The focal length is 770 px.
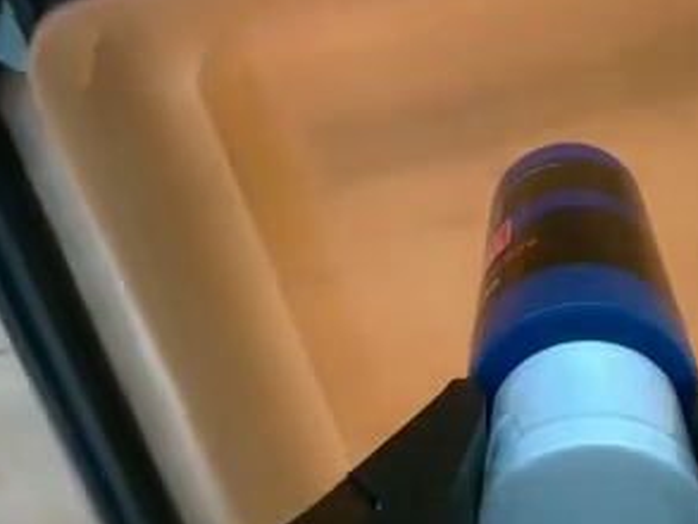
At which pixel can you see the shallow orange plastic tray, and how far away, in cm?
(339,77), 26.1 cm

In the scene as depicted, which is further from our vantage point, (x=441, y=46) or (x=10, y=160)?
(x=10, y=160)

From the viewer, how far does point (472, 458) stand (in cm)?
8.5

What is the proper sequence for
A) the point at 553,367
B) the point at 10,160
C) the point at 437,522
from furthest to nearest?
the point at 10,160
the point at 553,367
the point at 437,522

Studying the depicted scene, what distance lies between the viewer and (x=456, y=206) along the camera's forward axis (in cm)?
26.0

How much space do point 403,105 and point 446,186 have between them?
0.030 metres

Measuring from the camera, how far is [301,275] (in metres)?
0.286

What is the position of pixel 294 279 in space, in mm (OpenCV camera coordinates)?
(-18, 7, 287)

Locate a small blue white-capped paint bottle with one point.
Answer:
(563, 272)

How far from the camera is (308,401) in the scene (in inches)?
11.79

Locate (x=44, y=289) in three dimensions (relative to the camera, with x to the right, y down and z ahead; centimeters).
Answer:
(-10.7, 1.1, 30.5)

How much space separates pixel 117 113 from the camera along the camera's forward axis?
252 millimetres

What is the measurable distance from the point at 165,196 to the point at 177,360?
0.059 meters

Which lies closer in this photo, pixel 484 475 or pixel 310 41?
pixel 484 475

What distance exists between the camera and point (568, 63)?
0.773 feet

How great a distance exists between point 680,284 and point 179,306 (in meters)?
0.162

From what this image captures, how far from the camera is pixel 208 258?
28.3 cm

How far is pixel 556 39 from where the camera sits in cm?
23.5

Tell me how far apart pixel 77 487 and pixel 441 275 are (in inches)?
7.29
